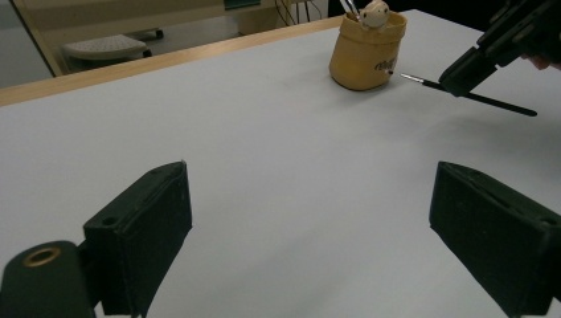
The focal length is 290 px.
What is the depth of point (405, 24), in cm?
33.3
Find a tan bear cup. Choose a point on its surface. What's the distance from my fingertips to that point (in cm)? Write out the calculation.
Where the fingertips would meet: pixel (305, 178), depth ≈ 11.4 cm
Tan bear cup: pixel (367, 45), depth ≈ 32.6 cm
Forward = object depth − fingertip depth = 32.6 − 11.4 = 21.2 cm
Right of the fingertips ≈ 8.9 cm
Down from the fingertips ≈ -13.7 cm
Distance = √(forward² + right² + down²) = √(21.2² + 8.9² + (-13.7)²) = 26.8 cm
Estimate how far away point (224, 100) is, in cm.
34.3
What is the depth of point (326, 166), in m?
0.267
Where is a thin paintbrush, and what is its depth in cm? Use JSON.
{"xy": [486, 101], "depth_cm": 31.1}
